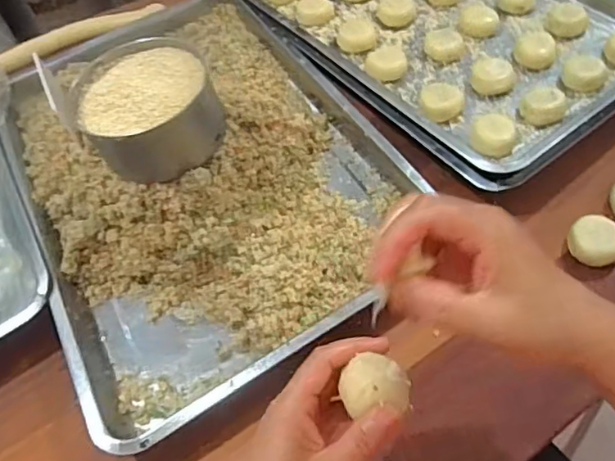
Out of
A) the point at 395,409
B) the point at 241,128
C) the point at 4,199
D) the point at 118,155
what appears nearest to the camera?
the point at 395,409

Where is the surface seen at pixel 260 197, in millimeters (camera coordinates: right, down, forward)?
(-53, -40, 644)

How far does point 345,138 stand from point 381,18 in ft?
0.762

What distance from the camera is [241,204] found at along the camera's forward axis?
63.0cm

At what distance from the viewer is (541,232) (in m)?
0.591

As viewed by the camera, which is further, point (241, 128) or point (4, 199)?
point (4, 199)

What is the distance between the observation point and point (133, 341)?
598mm

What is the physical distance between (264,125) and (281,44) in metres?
0.193

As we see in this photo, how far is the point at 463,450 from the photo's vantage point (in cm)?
48.5

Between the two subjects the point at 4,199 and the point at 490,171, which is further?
the point at 4,199

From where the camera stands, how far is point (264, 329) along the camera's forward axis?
1.808ft

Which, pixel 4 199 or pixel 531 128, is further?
pixel 4 199

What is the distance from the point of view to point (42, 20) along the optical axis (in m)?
1.909

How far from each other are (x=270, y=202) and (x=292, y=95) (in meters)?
0.196

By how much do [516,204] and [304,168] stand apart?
25.8 cm

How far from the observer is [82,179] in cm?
64.0

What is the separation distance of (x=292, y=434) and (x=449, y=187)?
388mm

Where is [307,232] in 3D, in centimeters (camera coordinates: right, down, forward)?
(0.1, 0.1, 61.1)

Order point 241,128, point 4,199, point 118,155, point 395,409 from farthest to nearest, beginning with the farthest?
1. point 4,199
2. point 241,128
3. point 118,155
4. point 395,409

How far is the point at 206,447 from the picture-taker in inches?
20.91

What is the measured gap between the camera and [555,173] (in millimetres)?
627

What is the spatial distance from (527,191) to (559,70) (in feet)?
0.624

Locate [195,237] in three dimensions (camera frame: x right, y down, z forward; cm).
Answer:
(-11.5, 0.5, 58.5)
